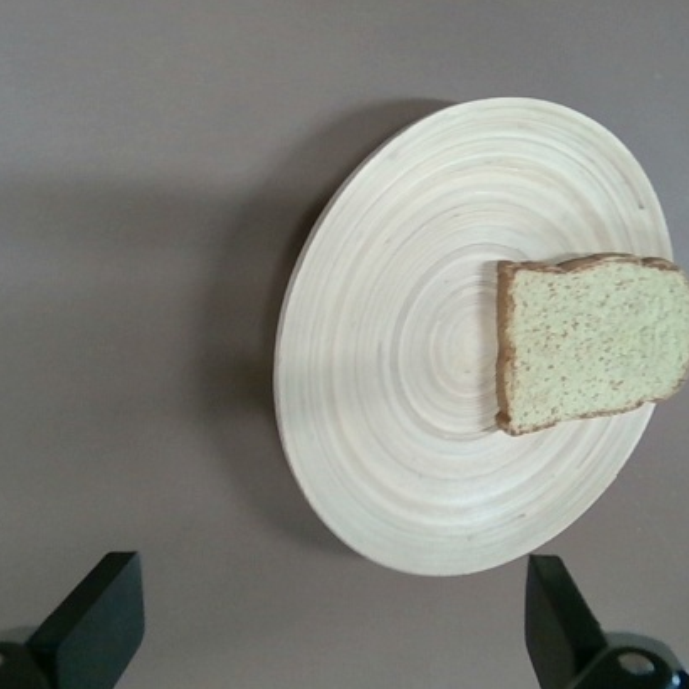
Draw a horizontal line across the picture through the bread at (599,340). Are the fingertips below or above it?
In the picture, the fingertips are below the bread at (599,340).
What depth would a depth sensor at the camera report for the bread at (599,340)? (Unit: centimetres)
Its depth is about 44.3 cm.
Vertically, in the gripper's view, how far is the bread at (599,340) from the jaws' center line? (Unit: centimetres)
Just 4.2 cm up.
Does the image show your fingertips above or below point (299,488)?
In the image, the fingertips are below point (299,488).
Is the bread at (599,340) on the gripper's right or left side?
Hmm, right.
